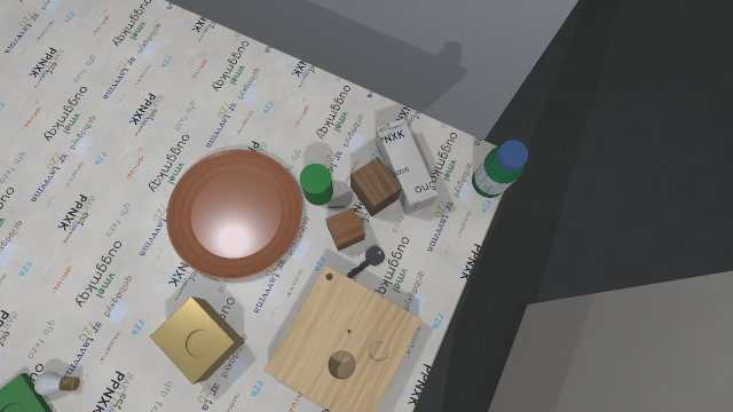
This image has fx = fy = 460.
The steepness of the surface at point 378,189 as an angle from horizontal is 0 degrees.
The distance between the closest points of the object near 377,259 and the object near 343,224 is 12 mm.
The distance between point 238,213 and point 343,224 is 130 mm.
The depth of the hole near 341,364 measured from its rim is 21 mm.
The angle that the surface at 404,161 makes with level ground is 0 degrees.
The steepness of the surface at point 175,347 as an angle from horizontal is 0 degrees.
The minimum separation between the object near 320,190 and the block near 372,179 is 21 mm.
